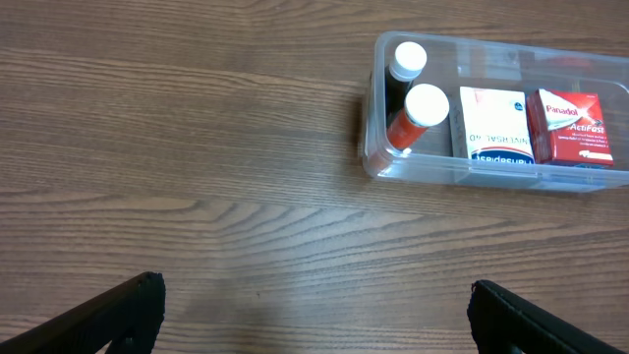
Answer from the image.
Operator: How far above or below the gripper's pointing line does the white cap at pixel column 407, row 65 sit in the in-hand camera? Reply in plain English.
Robot: 1.5 inches up relative to the gripper axis.
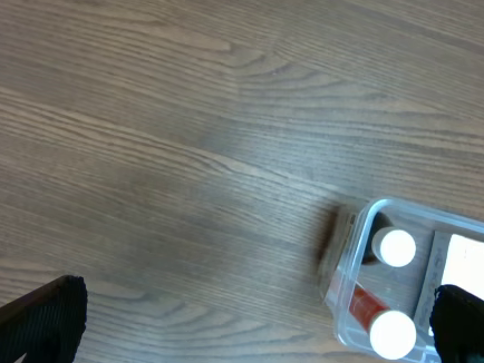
Operator: How far above or below the gripper's pointing line does the white cap at pixel column 394, row 334 sit in the in-hand camera? Reply in plain English.
Robot: 6.0 inches down relative to the gripper axis.
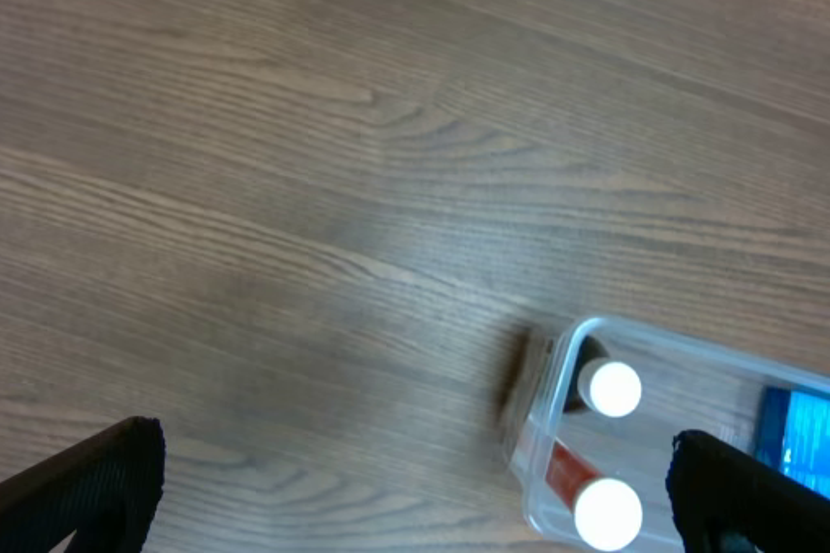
Operator: How far above or below the gripper's pointing line does the white cap at pixel column 610, row 513 sit in the in-hand camera? Reply in plain English.
Robot: 6.2 inches down relative to the gripper axis.
